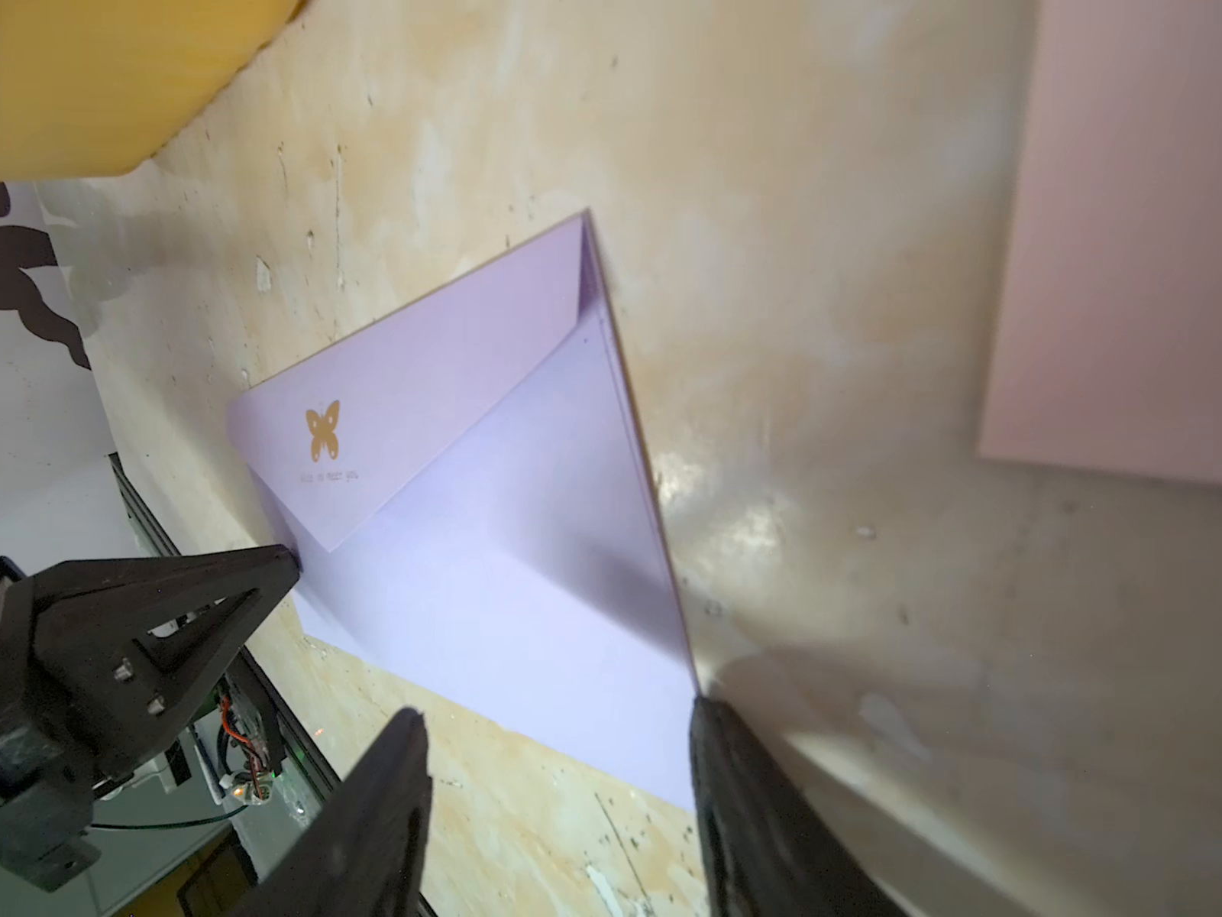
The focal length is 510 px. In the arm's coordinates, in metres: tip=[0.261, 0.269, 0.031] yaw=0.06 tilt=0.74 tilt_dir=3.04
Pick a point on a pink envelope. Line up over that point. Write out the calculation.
Pink envelope: pixel (1152, 237)
Spot straight below the gripper: (624, 672)
Gap right in the image ~ 0.054 m
Gap up in the image ~ 0.081 m
Image right, in the arm's axes = (cos(yaw), sin(yaw)) = (cos(0.06), sin(0.06)) = (0.998, 0.060)
Image up, in the arm's axes = (-sin(yaw), cos(yaw)) = (-0.060, 0.998)
Move = gap right * image right + gap up * image up = 0.054 * (0.998, 0.060) + 0.081 * (-0.060, 0.998) = (0.049, 0.084) m
Goal = tip + move = (0.261, 0.269) + (0.049, 0.084) = (0.310, 0.353) m
Distance to move = sqrt(0.049**2 + 0.084**2) = 0.097 m
Lined up already (within 0.02 m)? 0.097 >= 0.02, so no
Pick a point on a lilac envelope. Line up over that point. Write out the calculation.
Lilac envelope: pixel (519, 571)
Spot straight below the gripper: (624, 672)
Gap right in the image ~ -0.030 m
Gap up in the image ~ 0.010 m
Image right, in the arm's axes = (cos(yaw), sin(yaw)) = (cos(0.06), sin(0.06)) = (0.998, 0.060)
Image up, in the arm's axes = (-sin(yaw), cos(yaw)) = (-0.060, 0.998)
Move = gap right * image right + gap up * image up = -0.030 * (0.998, 0.060) + 0.010 * (-0.060, 0.998) = (-0.031, 0.008) m
Goal = tip + move = (0.261, 0.269) + (-0.031, 0.008) = (0.230, 0.277) m
Distance to move = sqrt((-0.031)**2 + 0.008**2) = 0.032 m
Lined up already (within 0.02 m)? 0.032 >= 0.02, so no
